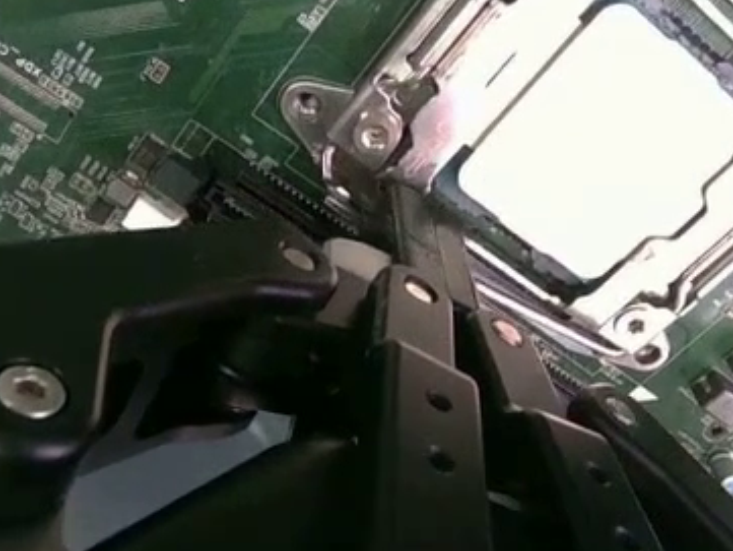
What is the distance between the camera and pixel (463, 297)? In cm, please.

12.9cm

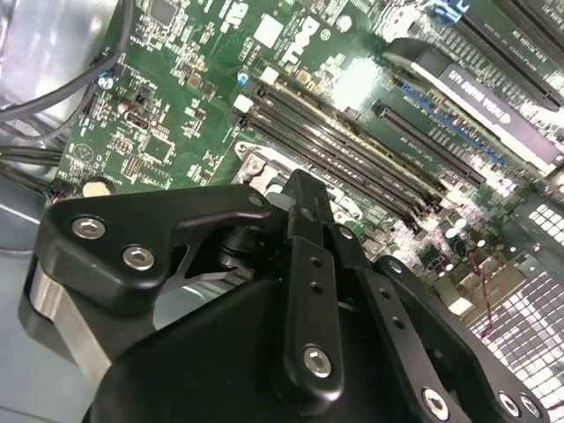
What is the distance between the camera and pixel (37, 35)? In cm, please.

20.6cm

